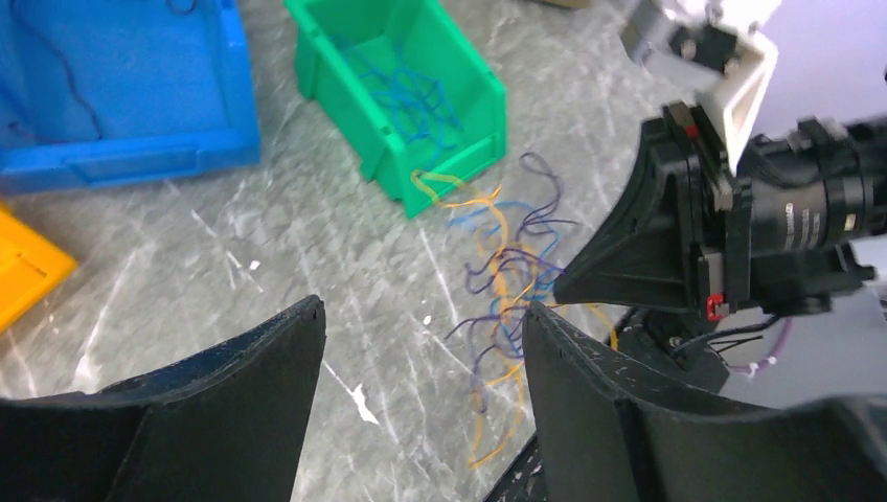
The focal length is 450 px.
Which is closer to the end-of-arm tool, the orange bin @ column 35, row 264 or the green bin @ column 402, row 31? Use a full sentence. From the fingertips, the nearer of the orange bin @ column 35, row 264 and the green bin @ column 402, row 31 is the orange bin.
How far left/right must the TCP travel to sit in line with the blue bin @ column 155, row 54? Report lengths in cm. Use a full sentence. Compared with the fingertips, the blue bin @ column 155, row 54 sits off to the side by 22.5 cm to the left.
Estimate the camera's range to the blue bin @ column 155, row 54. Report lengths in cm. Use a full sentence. The picture puts the blue bin @ column 155, row 54 at a depth of 35.5 cm.
